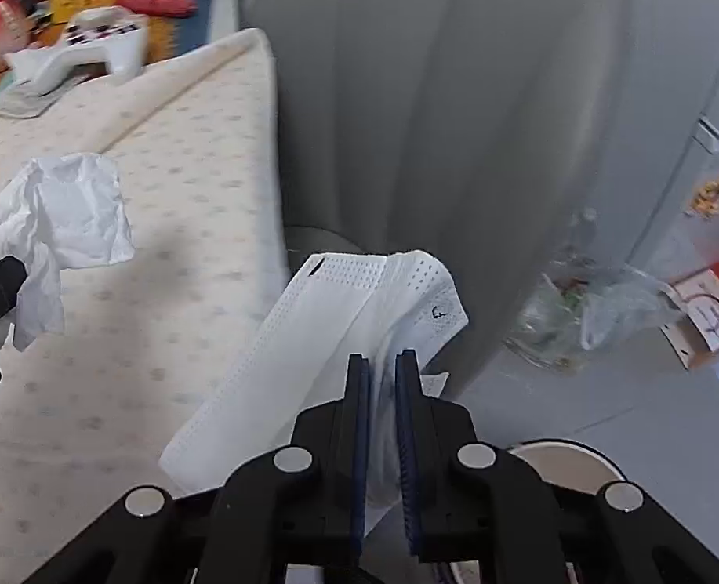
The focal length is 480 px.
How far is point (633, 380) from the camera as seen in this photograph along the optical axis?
1012mm

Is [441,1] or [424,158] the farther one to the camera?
[424,158]

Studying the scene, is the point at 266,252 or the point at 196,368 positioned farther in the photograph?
the point at 266,252

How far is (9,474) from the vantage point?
0.210 metres

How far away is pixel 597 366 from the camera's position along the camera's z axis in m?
1.037

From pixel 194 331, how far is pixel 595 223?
1045 mm

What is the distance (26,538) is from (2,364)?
0.118m

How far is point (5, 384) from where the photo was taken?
0.243 m

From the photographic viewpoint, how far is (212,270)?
29.6 cm

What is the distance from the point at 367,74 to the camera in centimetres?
52.6

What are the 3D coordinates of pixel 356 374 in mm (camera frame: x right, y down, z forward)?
(-1, 19, 109)

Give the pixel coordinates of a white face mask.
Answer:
[328, 331]

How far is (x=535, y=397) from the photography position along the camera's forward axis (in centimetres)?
100.4

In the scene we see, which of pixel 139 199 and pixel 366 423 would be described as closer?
pixel 366 423

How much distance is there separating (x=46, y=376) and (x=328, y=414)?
0.243 metres

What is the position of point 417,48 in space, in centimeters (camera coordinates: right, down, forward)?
(6.3, -26.4, 47.6)

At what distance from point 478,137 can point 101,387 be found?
388mm

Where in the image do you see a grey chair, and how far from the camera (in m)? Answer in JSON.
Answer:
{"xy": [453, 81], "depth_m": 0.451}

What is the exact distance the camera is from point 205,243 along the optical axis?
0.309m
